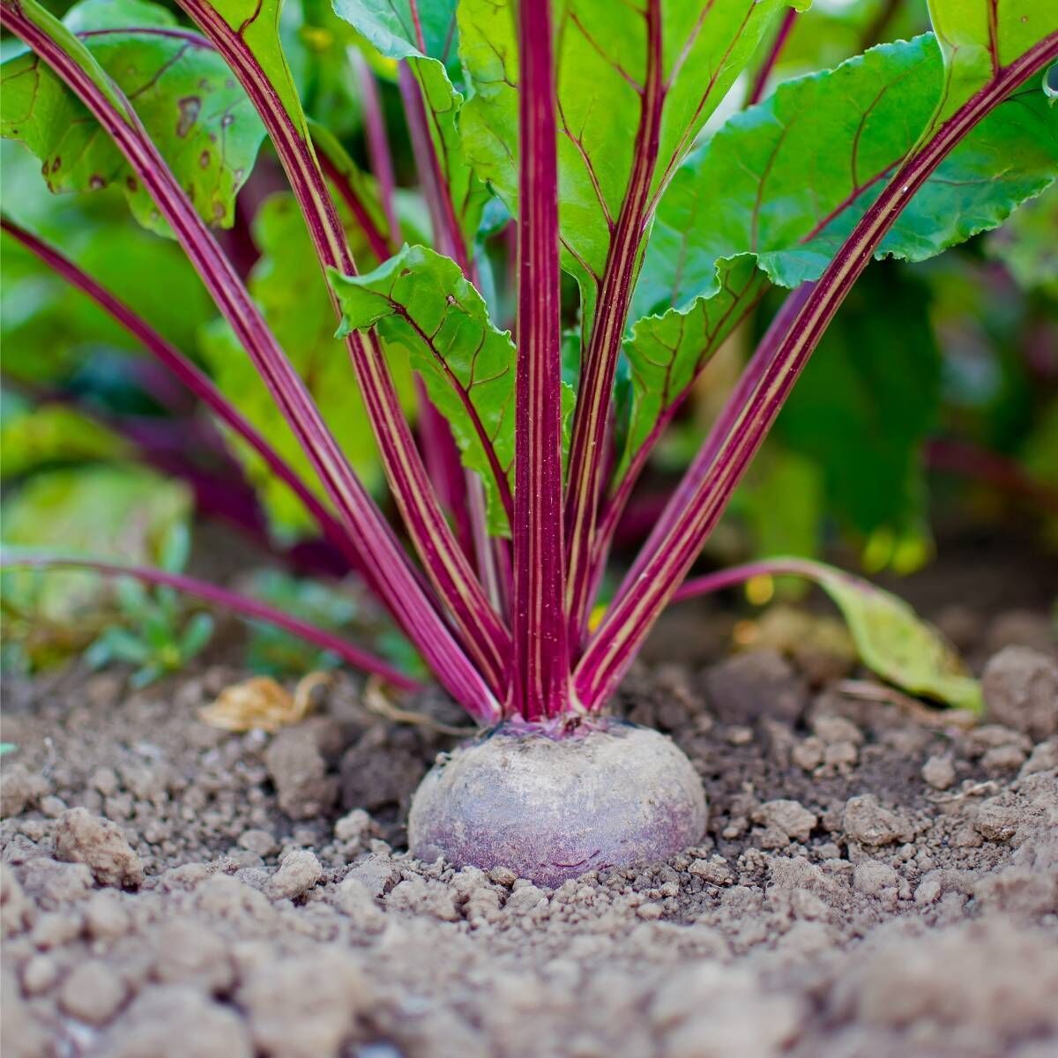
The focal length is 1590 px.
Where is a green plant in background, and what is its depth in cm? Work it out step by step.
Position in the image: (152, 622)
Edge pixels: (129, 681), (186, 527)
Apparent size = √((186 - 129)² + (681 - 527)²) = 164 px
True size ≈ 5.1 cm
Depth = focal length × true size / apparent size = 1590 × 5.1 / 164 = 49.4 cm
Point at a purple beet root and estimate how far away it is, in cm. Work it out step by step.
Position in the image: (559, 802)
Edge pixels: (411, 813), (703, 792)
Apparent size = √((703 - 411)² + (813 - 792)²) = 293 px
True size ≈ 6.8 cm
Depth = focal length × true size / apparent size = 1590 × 6.8 / 293 = 36.9 cm
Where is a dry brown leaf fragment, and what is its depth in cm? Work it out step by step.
Position in the image: (263, 704)
Edge pixels: (200, 718), (329, 681)
Apparent size = √((329 - 200)² + (718 - 681)²) = 134 px
True size ≈ 3.8 cm
Depth = focal length × true size / apparent size = 1590 × 3.8 / 134 = 45.1 cm
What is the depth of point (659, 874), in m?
0.362
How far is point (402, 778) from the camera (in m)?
0.415
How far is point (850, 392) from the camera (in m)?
0.556
